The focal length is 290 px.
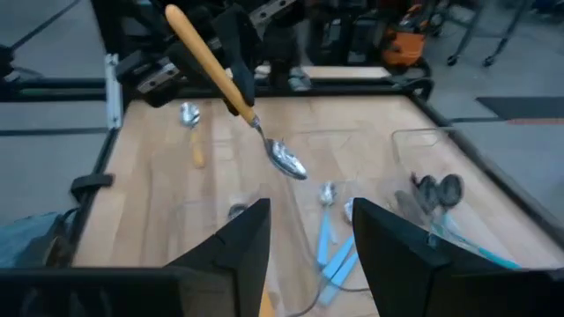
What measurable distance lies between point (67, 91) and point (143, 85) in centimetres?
50.4

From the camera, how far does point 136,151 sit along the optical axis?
20.55 inches

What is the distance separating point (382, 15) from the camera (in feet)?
9.325

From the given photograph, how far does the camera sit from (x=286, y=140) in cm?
58.8

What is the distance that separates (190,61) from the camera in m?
0.234

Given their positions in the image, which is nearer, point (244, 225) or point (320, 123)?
point (244, 225)

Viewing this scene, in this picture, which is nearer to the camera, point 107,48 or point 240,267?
point 240,267

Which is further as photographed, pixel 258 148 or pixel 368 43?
pixel 368 43

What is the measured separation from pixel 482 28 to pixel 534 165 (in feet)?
7.151

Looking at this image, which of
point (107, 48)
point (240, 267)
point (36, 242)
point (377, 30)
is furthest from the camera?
point (377, 30)

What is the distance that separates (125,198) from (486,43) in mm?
4705

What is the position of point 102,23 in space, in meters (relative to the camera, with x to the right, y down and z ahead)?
(-0.340, -0.256, 0.529)

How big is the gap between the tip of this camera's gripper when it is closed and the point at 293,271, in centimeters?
29.8

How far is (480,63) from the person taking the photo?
10.899ft

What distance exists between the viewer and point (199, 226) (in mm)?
417

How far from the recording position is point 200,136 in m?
0.570

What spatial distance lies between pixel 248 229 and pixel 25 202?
1723 millimetres

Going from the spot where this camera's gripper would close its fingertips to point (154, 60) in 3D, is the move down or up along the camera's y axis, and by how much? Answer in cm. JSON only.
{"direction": "up", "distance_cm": 10.9}

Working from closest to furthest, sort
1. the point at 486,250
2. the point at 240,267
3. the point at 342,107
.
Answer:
the point at 240,267 → the point at 486,250 → the point at 342,107

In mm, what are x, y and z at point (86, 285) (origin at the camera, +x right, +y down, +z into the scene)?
(-24, 16, 35)

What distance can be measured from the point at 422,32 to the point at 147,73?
3296mm

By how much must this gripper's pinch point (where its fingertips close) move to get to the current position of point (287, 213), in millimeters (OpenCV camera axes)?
(-5, 66, 341)

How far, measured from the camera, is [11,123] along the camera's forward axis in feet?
5.684

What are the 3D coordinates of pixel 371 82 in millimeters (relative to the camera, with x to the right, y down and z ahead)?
(247, -219, 806)

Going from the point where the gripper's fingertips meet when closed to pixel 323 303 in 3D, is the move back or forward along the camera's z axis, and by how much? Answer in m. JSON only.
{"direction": "forward", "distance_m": 0.240}

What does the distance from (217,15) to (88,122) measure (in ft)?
6.315

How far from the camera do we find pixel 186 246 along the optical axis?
0.392 metres
